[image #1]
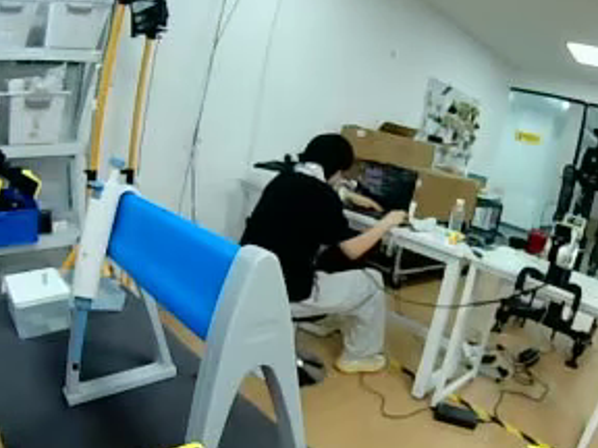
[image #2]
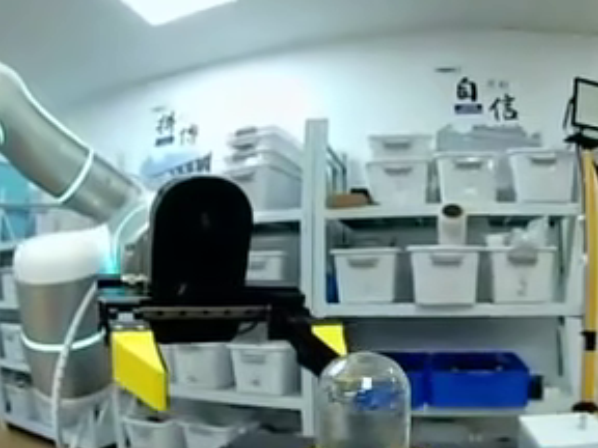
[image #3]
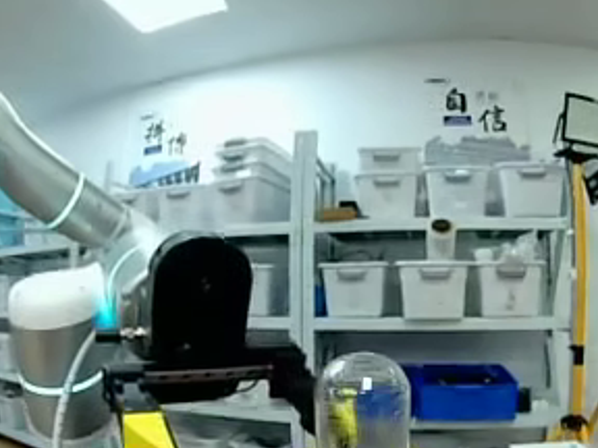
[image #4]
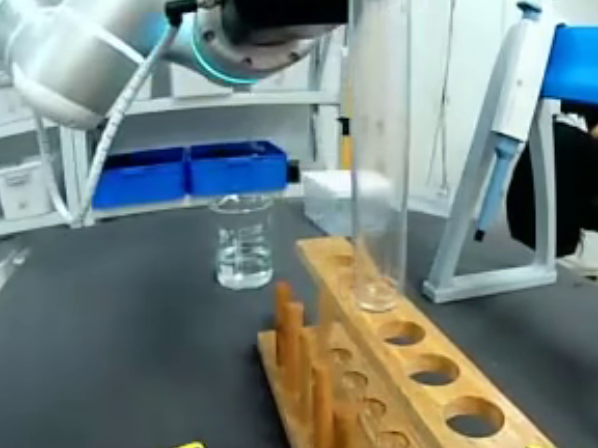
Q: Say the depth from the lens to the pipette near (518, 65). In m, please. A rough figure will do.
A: Roughly 0.3 m.
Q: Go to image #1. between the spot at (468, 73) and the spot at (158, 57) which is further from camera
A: The spot at (468, 73).
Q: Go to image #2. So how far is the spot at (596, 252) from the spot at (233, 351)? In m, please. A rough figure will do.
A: Roughly 1.6 m.
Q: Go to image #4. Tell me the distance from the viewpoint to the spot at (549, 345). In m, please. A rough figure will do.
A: Roughly 0.3 m.
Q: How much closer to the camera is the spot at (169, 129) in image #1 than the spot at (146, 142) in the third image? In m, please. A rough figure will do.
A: 0.4 m.
